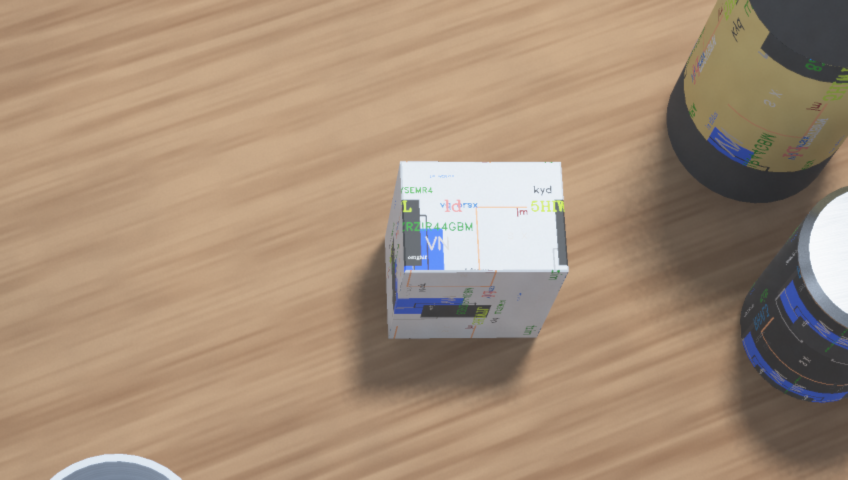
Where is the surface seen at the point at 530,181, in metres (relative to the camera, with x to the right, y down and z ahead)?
(0.048, -0.026, 0.822)

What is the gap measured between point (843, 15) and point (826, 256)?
11.4 cm

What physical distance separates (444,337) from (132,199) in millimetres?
169

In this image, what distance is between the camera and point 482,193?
81.8cm

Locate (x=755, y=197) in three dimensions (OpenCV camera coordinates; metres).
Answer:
(0.169, -0.022, 0.927)

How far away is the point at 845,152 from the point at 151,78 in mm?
361

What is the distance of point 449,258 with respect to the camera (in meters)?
0.805

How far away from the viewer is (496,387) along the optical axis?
34.87 inches

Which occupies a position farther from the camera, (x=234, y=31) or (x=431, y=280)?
(x=234, y=31)

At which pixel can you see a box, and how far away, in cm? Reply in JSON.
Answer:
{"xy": [474, 249], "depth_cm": 80.8}

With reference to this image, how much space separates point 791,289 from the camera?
32.36 inches

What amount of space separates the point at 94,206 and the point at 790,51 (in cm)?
34.6

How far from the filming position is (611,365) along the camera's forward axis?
895 mm

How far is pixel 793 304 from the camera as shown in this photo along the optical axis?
82.5 centimetres

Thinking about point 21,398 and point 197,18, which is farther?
point 197,18

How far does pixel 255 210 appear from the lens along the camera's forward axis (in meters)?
0.907

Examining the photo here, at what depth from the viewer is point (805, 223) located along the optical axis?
2.673 feet

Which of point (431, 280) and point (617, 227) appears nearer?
point (431, 280)
